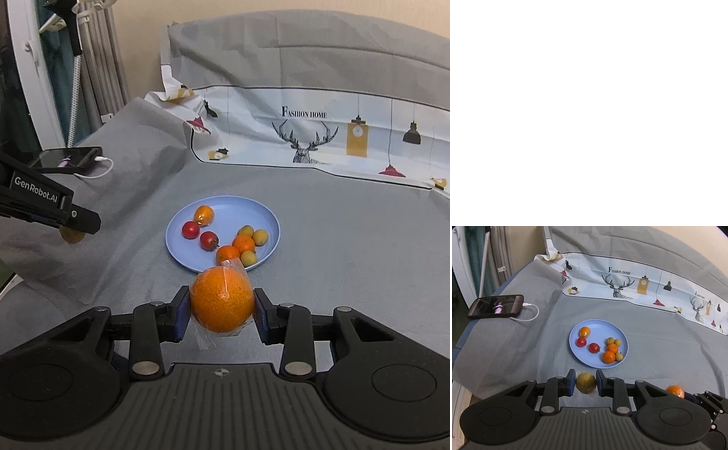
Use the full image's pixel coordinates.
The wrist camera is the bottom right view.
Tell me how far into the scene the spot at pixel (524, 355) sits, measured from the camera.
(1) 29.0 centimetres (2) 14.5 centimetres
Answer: (1)
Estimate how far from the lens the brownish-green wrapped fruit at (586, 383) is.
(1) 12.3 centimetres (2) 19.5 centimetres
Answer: (1)
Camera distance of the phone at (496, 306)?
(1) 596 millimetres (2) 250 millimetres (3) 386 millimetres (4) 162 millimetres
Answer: (2)
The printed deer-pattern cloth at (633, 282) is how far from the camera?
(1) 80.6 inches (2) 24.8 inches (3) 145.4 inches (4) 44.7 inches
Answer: (2)
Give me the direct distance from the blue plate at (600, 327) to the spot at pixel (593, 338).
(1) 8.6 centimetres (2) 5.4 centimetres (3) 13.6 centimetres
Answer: (2)
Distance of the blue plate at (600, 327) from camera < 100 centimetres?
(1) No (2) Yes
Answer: (2)
